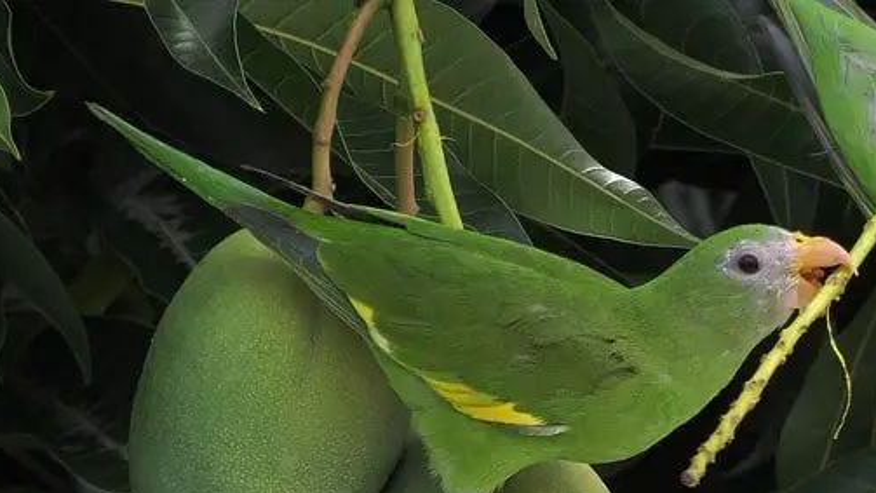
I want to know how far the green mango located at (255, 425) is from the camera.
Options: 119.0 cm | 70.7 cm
70.7 cm
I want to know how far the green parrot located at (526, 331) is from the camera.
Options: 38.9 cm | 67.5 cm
67.5 cm
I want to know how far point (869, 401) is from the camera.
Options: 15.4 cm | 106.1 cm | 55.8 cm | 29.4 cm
106.1 cm
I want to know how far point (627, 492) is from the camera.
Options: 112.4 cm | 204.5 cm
112.4 cm
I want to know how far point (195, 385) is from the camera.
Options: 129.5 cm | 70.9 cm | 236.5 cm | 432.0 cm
70.9 cm
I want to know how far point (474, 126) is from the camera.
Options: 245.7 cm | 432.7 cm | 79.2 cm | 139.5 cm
79.2 cm
